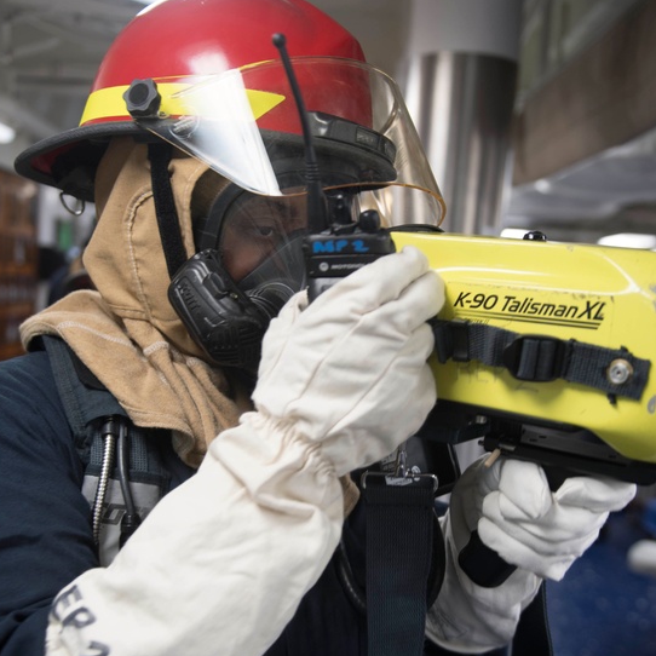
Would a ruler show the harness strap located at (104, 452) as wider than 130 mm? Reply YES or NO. NO.
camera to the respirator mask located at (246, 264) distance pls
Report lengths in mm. About 696 mm from the camera.
